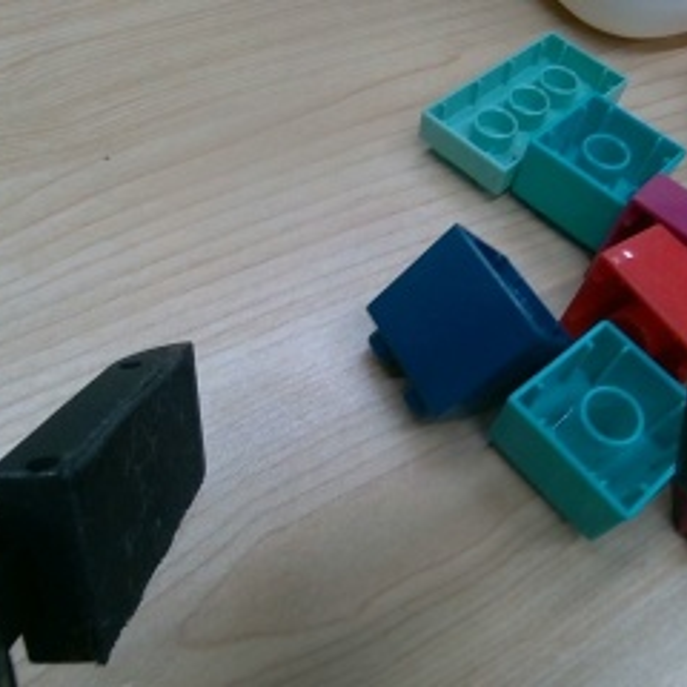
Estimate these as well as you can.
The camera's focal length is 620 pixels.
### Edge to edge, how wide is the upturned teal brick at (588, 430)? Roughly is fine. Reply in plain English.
I'd put it at 4 centimeters.

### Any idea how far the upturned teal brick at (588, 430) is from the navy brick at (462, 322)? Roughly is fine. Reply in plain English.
Roughly 3 centimeters in a straight line.

